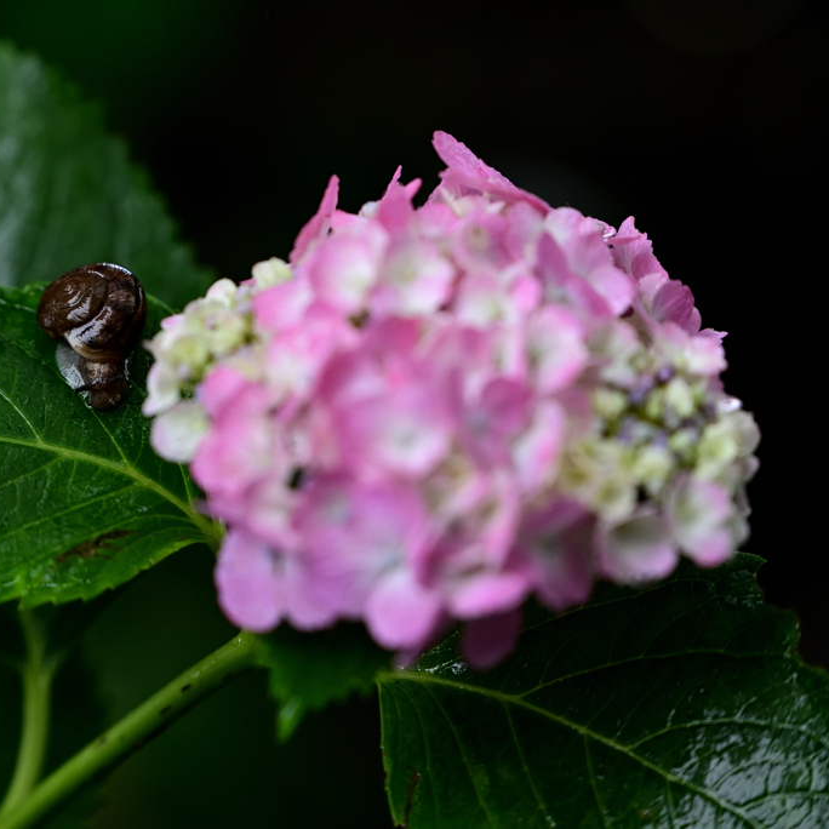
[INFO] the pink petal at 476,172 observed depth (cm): 31
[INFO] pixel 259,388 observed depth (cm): 26
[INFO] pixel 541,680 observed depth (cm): 33
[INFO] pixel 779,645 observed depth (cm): 32
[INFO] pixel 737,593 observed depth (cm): 33
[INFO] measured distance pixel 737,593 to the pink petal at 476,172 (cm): 11
